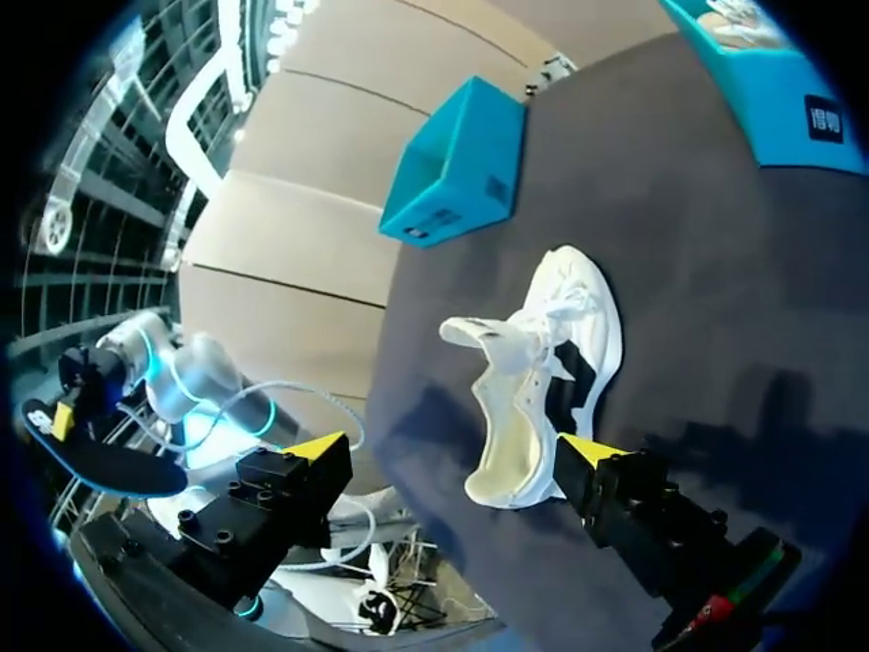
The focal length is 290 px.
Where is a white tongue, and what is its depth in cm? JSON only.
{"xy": [508, 347], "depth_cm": 21.3}
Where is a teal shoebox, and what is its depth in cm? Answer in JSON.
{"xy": [456, 175], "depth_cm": 39.9}
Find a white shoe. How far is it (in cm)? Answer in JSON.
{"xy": [568, 306], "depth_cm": 25.1}
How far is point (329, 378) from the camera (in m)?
1.798
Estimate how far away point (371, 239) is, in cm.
173.3
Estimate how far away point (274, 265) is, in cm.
136.2
